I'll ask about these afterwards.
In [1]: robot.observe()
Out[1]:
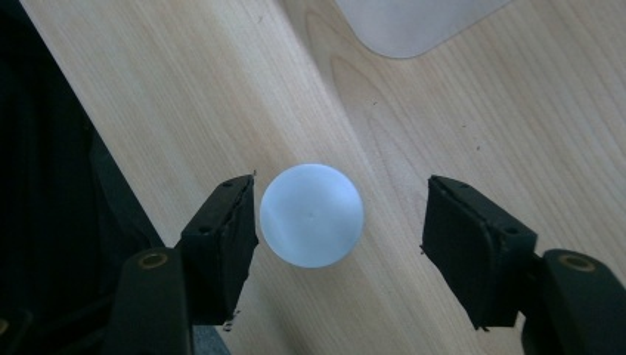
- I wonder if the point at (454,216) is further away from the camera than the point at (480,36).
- no
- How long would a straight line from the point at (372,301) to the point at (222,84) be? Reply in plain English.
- distance from the point at (372,301) to the point at (222,84) is roughly 14.6cm
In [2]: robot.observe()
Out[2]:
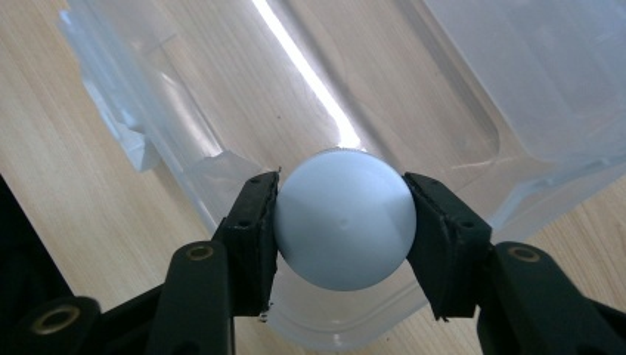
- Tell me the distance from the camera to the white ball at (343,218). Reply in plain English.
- The distance from the camera to the white ball at (343,218) is 8.6cm.
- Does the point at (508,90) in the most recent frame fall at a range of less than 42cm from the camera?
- yes
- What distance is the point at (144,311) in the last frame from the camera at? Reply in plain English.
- Along the camera's viewing axis, the point at (144,311) in the last frame is 6.3cm out.
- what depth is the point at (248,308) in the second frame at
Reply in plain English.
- From where the picture was taken, the point at (248,308) in the second frame is about 7.6cm away.
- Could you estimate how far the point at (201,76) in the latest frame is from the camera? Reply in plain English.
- The distance from the camera to the point at (201,76) in the latest frame is 24.0cm.
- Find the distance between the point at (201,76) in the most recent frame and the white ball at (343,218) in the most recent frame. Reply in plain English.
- The 3D distance between the point at (201,76) in the most recent frame and the white ball at (343,218) in the most recent frame comes to 19.9cm.
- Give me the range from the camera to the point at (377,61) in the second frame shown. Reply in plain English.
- Measured from the camera, the point at (377,61) in the second frame shown is 23.9cm away.
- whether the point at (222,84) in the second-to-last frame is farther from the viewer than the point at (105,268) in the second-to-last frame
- no
